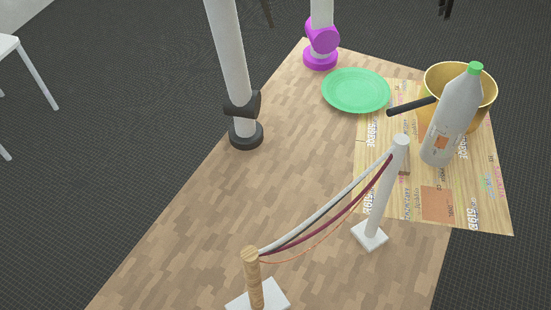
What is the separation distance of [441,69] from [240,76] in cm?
65.6

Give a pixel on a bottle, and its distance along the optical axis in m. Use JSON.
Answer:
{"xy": [452, 117], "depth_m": 0.952}

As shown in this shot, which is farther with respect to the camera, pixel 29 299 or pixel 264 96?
pixel 29 299

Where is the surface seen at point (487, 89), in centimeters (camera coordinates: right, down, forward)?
(61.8, -19.1, 116.9)

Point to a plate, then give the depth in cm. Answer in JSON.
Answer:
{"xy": [355, 90], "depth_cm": 129.1}

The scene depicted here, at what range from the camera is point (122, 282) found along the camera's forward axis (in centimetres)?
90.7

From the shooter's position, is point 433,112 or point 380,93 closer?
point 433,112

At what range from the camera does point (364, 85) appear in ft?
4.276

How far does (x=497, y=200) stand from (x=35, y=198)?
1907mm

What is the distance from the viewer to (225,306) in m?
0.854

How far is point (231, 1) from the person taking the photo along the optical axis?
2.473 feet

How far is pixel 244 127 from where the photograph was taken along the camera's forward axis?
1096 millimetres

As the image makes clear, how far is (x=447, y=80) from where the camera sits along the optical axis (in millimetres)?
1250

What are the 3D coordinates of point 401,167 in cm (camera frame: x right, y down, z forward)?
(33.6, 3.4, 107.5)

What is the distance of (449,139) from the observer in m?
1.005

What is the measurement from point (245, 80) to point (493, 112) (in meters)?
1.769

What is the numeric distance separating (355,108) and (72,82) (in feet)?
6.269

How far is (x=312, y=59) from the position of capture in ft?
4.417

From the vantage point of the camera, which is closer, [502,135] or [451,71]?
[451,71]
